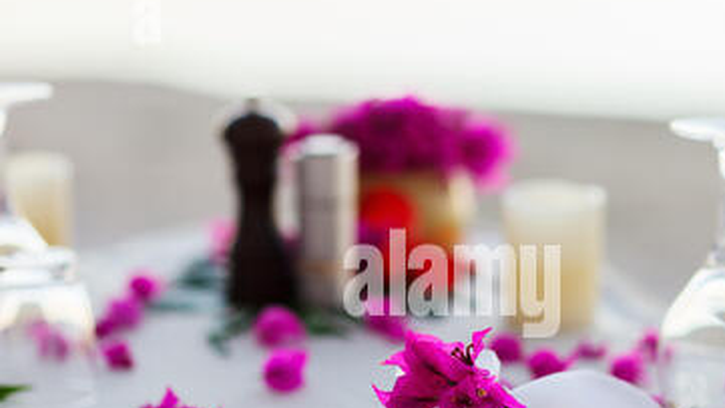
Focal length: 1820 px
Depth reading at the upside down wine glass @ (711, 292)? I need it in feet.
3.9 feet.
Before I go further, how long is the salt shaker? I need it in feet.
0.5 feet.
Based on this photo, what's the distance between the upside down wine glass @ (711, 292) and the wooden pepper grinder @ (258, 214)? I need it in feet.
1.5 feet.
